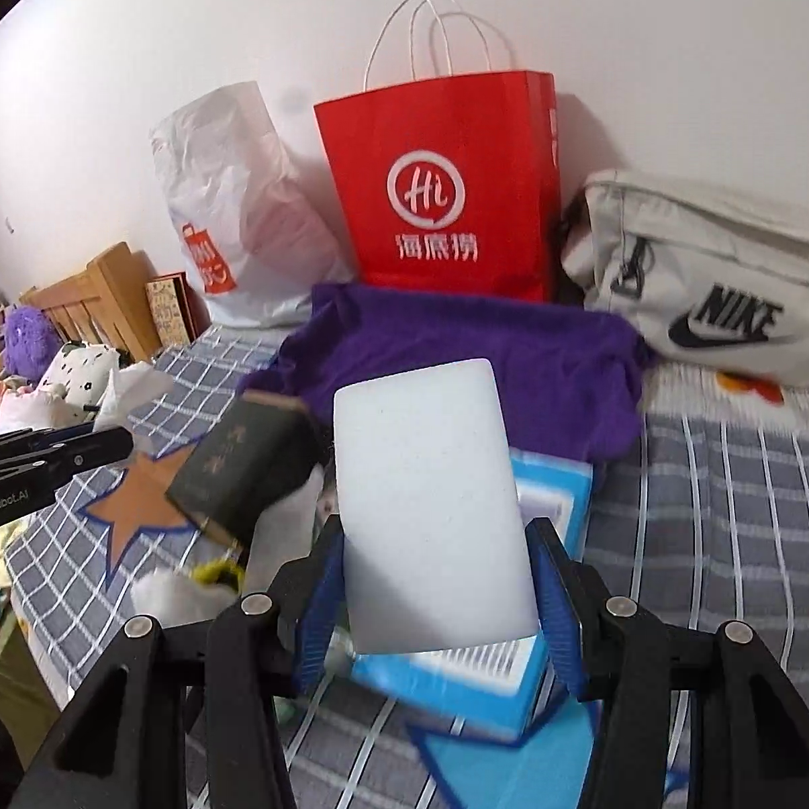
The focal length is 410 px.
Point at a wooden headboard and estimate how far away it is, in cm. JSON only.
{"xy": [112, 280], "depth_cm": 70.8}
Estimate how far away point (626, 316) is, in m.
0.370
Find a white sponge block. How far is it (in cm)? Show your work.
Pixel: (436, 552)
Opposite edges: (341, 522), (516, 496)
Span in pixels = √((516 - 341)² + (522 - 496)²) = 177 px
Actual span ≈ 4.8 cm
Distance = focal length · actual span / span in pixels = 410 · 4.8 / 177 = 11.1 cm
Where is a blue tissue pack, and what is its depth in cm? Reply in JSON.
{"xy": [489, 686], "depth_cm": 16.2}
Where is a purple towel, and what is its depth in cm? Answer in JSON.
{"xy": [566, 365], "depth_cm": 37.4}
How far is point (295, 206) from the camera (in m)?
0.431
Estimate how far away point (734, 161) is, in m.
0.308
